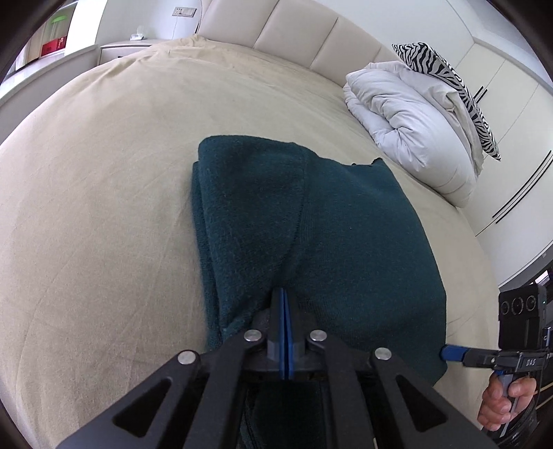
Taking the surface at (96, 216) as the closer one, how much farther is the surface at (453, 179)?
0.427 meters
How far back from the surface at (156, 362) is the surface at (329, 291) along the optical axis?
0.063 meters
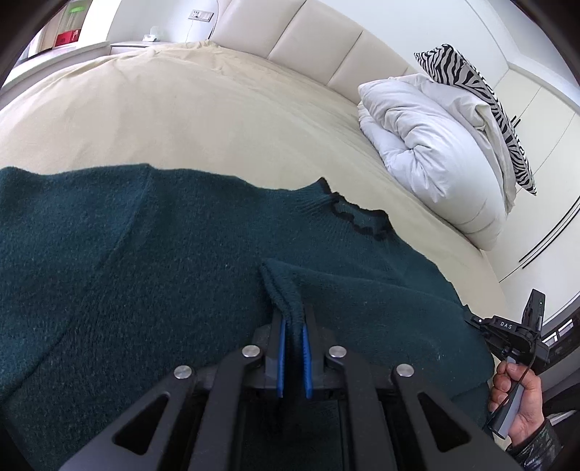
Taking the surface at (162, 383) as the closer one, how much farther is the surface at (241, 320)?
0.047 meters
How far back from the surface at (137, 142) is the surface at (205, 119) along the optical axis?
0.071 meters
